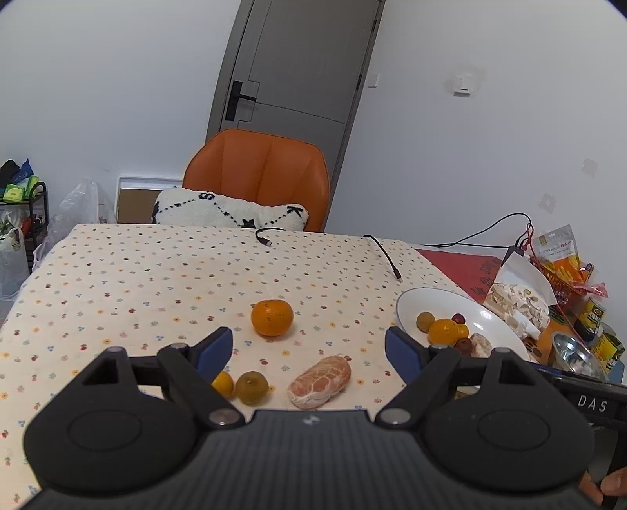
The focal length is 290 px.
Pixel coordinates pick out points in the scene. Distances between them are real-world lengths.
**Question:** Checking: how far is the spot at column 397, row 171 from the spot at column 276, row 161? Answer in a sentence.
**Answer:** Going straight from the spot at column 397, row 171 to the spot at column 276, row 161 covers 73.8 centimeters.

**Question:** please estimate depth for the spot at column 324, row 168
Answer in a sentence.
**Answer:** Seen from the camera, the spot at column 324, row 168 lies at a depth of 90.3 centimeters.

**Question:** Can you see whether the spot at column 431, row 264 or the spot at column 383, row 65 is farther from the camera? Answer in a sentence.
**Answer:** Between the spot at column 431, row 264 and the spot at column 383, row 65, the greater distance from the camera belongs to the spot at column 383, row 65.

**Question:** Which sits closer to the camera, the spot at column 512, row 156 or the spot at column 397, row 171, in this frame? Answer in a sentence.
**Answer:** Of the two, the spot at column 512, row 156 and the spot at column 397, row 171, the one nearest the camera is the spot at column 512, row 156.

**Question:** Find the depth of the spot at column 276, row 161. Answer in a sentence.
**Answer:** The depth of the spot at column 276, row 161 is 92.6 centimeters.

